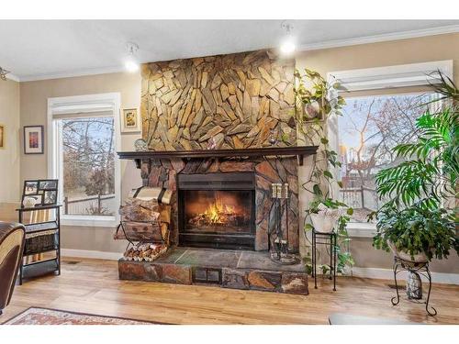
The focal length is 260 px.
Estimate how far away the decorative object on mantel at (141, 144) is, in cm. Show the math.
Endpoints: (134, 144), (147, 144)
True size ≈ 16.2 cm
Apparent size = 147 - 134 = 13 px
Depth = focal length × true size / apparent size = 260 × 16.2 / 13 = 324.0 cm
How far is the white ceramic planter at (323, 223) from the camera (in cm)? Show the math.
Endpoints: (311, 222), (334, 222)
True size ≈ 22.7 cm
Apparent size = 334 - 311 = 23 px
Depth = focal length × true size / apparent size = 260 × 22.7 / 23 = 256.6 cm
